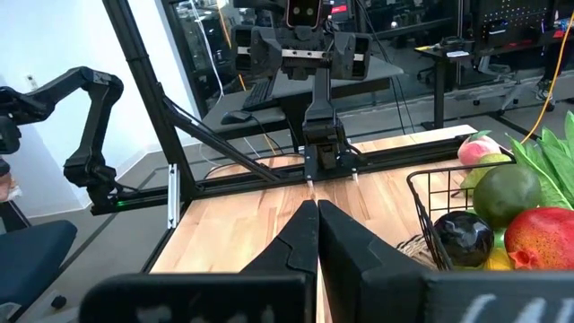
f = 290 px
Where does the red apple at (539, 236) lie vertically with respect to the gripper's line of approach, according to the wrist camera? (Unit: inches)

down 4.0 inches

Where does the dark plum at (465, 232) lie vertically with respect to the gripper's line of approach, according to the wrist camera? (Unit: inches)

down 4.9 inches

my fingertips and the green leaf at (552, 196): how far apart? (Unit: inches)

14.4 inches

Compute the distance along the gripper's forward axis from the finger tips to the dark plum at (465, 232). (Unit: inches)

6.6 inches

I'd like the distance from the camera to the red apple at (539, 236). (Unit: inches)

10.4 inches

What's the lateral misalignment of the dark plum at (465, 232) relative to the jaws? (Unit: inches)

right 6.9 inches

In this picture, the red apple at (539, 236) is left of the gripper or right?

right

